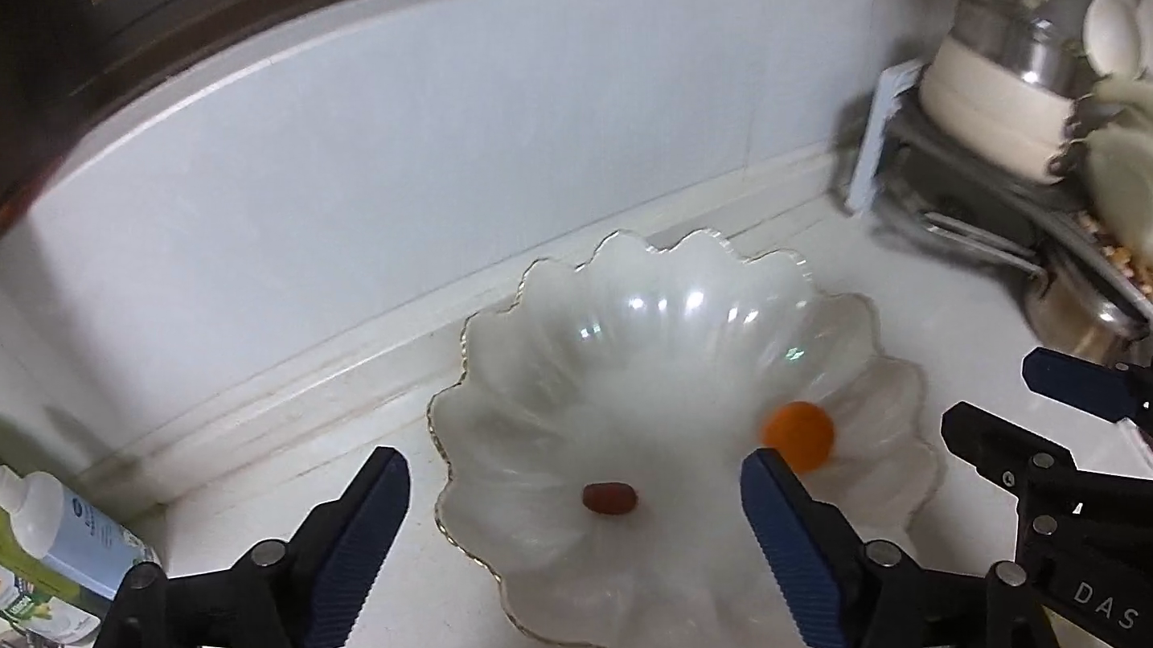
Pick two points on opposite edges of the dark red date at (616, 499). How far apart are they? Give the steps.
True span: about 3.1 cm
Edges: (582, 499), (638, 499)
Span in the image = 638 - 582 = 56 px
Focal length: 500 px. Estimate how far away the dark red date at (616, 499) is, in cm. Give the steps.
Depth = focal length * true span / span in the image = 500 * 3.1 / 56 = 27.7 cm
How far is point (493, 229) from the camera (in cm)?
32.6
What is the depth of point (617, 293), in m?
0.343
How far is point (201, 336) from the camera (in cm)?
24.5
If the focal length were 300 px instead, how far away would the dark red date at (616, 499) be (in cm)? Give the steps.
Depth = focal length * true span / span in the image = 300 * 3.1 / 56 = 16.6 cm
